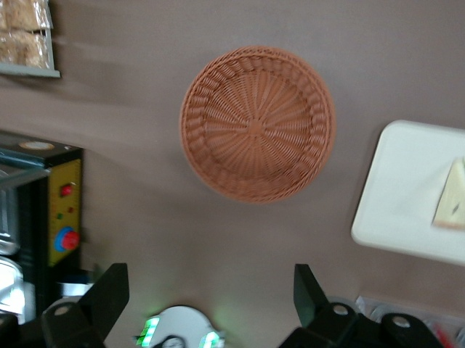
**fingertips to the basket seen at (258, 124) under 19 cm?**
no

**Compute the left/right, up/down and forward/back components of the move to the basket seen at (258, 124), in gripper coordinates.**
6.3 cm to the right, 9.1 cm up and 42.8 cm forward

